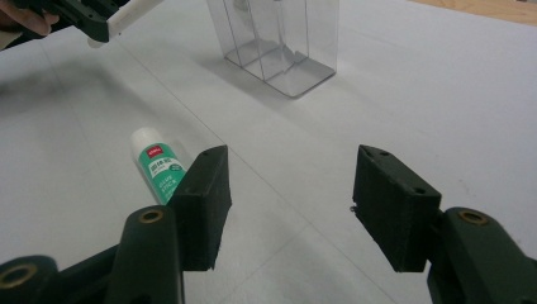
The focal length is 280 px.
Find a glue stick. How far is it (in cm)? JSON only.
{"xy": [155, 157], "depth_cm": 19.0}
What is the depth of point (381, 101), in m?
0.228
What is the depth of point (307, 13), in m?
0.200
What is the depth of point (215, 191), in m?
0.081
